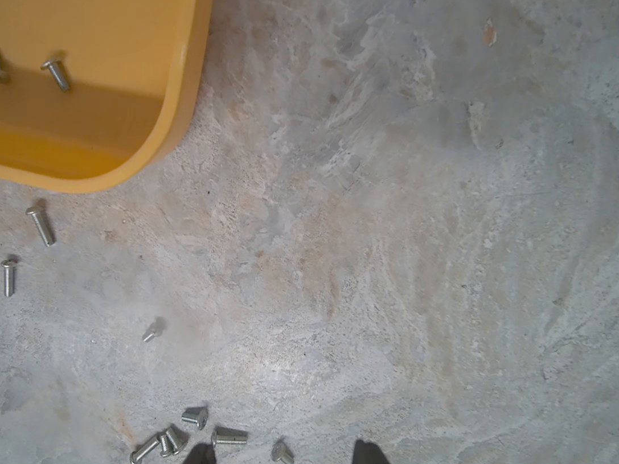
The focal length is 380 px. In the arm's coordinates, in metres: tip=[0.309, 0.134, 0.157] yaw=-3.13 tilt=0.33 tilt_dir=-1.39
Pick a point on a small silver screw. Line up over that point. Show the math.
Small silver screw: at (51, 63)
Where the gripper would land: (300, 293)
Error right in the picture ≈ -0.143 m
Error up in the picture ≈ 0.127 m
Picture right, in the arm's axes = (cos(yaw), sin(yaw)) = (cos(-3.13), sin(-3.13)) = (-1.000, -0.012)
Picture up, in the arm's axes = (-sin(yaw), cos(yaw)) = (0.012, -1.000)
Move = error right × picture right + error up × picture up = -0.143 × (-1.000, -0.012) + 0.127 × (0.012, -1.000) = (0.145, -0.125) m
Target = tip + move = (0.309, 0.134) + (0.145, -0.125) = (0.454, 0.009) m
Distance to move = √(0.145² + (-0.125)²) = 0.191 m
Lined up before moving (within 0.02 m)? 0.191 ≥ 0.02, so no
